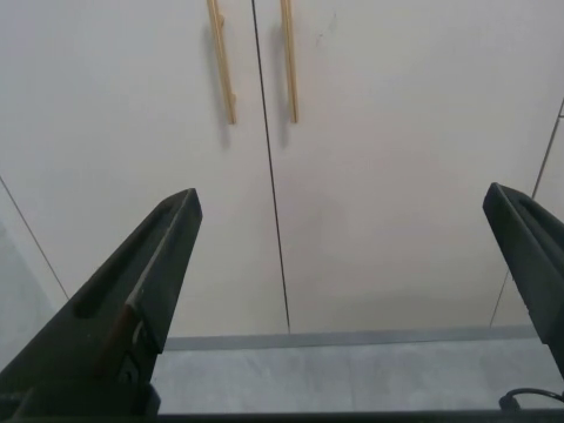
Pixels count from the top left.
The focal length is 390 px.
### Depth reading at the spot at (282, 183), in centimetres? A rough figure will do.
57 centimeters.

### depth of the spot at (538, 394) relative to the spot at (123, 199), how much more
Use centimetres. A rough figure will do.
11 centimeters.

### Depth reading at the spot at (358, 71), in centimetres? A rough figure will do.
47 centimeters.

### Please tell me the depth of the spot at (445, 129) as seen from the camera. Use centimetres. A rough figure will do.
51 centimeters.

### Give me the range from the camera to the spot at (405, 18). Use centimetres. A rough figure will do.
43 centimeters.

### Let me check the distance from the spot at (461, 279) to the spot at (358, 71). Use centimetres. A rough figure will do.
41 centimeters.

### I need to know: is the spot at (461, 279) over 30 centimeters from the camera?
Yes.

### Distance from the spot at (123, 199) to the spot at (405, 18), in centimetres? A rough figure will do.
46 centimeters.

